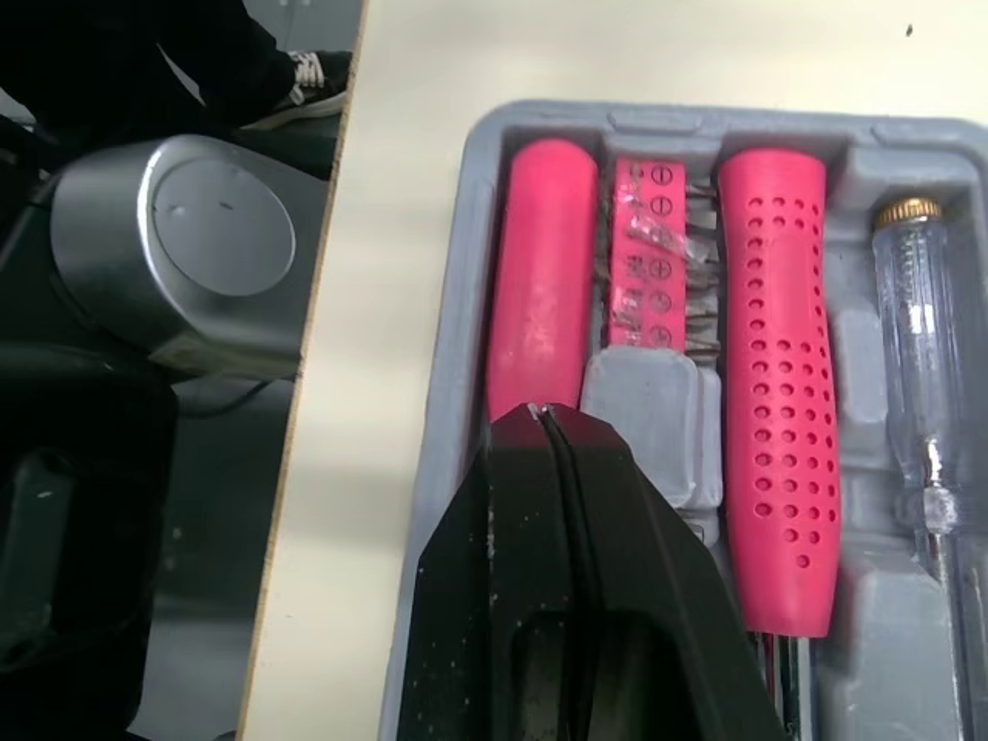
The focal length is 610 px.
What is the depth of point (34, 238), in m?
0.234
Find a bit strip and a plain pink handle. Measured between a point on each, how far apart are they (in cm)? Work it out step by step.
Bit strip: at (644, 255), depth ≈ 12.5 cm
Plain pink handle: at (539, 263), depth ≈ 12.3 cm
Gap in the image plane ≈ 2.2 cm
Depth gap = 12.5 - 12.3 = 0.2 cm
Straight-line distance = sqrt(gap in the image plane^2 + depth gap^2) = sqrt(2.2^2 + 0.2^2) = 2.2 cm
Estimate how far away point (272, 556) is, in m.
0.128
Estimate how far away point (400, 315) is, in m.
0.140
